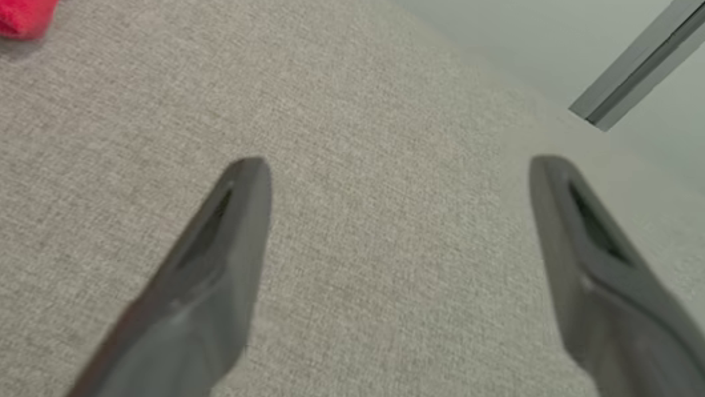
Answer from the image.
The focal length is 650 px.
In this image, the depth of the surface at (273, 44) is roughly twenty-nine centimetres.
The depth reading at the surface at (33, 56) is twenty-two centimetres.
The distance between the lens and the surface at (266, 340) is twenty centimetres.
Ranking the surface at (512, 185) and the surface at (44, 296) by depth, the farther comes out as the surface at (512, 185).
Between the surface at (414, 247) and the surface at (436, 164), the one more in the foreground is the surface at (414, 247).
